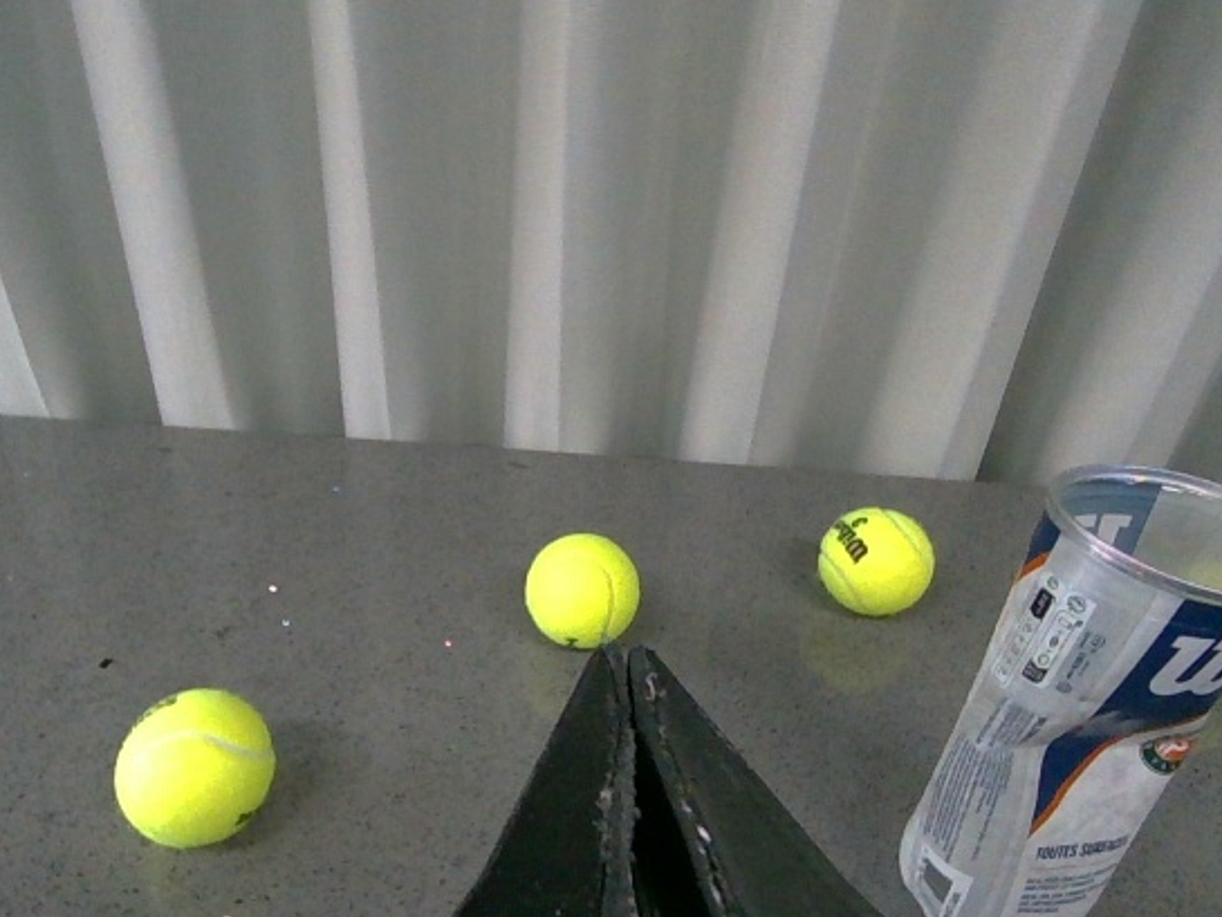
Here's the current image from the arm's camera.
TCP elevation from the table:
11in.
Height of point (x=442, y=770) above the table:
0in.
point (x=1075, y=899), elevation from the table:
2in.
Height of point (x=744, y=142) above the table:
10in.
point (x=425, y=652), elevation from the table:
0in.
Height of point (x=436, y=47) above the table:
12in.
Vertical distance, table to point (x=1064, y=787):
4in.
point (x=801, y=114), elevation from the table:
11in.
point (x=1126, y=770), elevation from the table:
4in.
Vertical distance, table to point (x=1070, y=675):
6in.
